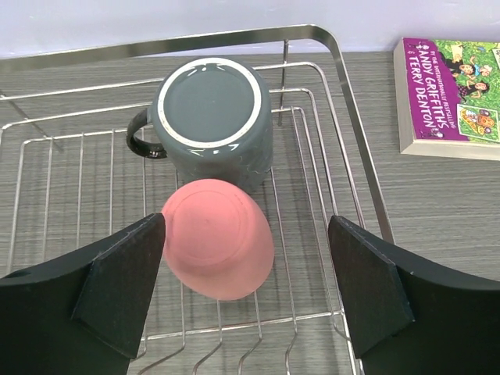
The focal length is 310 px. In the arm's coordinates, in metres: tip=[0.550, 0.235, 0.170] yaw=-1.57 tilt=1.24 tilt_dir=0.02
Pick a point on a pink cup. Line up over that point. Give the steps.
Pink cup: at (219, 238)
Going straight down, the gripper lands at: (246, 228)
Gap right in the picture ~ -0.014 m
Gap up in the picture ~ -0.006 m
Picture right, in the arm's axes = (cos(yaw), sin(yaw)) = (cos(-1.57), sin(-1.57)) = (0.001, -1.000)
Picture up, in the arm's axes = (-sin(yaw), cos(yaw)) = (1.000, 0.001)
Move = gap right * picture right + gap up * picture up = -0.014 * (0.001, -1.000) + (-0.006) * (1.000, 0.001) = (-0.006, 0.014) m
Target = tip + move = (0.550, 0.235) + (-0.006, 0.014) = (0.544, 0.249) m
Distance to move = sqrt((-0.006)**2 + 0.014**2) = 0.015 m
Lined up already (within 0.02 m)? 0.015 < 0.02, so yes
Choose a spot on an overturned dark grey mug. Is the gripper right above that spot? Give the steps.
Overturned dark grey mug: at (212, 117)
Going straight down, the gripper lands at: (246, 228)
Gap right in the picture ~ -0.025 m
Gap up in the picture ~ 0.078 m
Picture right, in the arm's axes = (cos(yaw), sin(yaw)) = (cos(-1.57), sin(-1.57)) = (0.001, -1.000)
Picture up, in the arm's axes = (-sin(yaw), cos(yaw)) = (1.000, 0.001)
Move = gap right * picture right + gap up * picture up = -0.025 * (0.001, -1.000) + 0.078 * (1.000, 0.001) = (0.078, 0.025) m
Target = tip + move = (0.550, 0.235) + (0.078, 0.025) = (0.628, 0.260) m
Distance to move = sqrt(0.078**2 + 0.025**2) = 0.082 m
Lined up (within 0.02 m)? 0.082 >= 0.02, so no
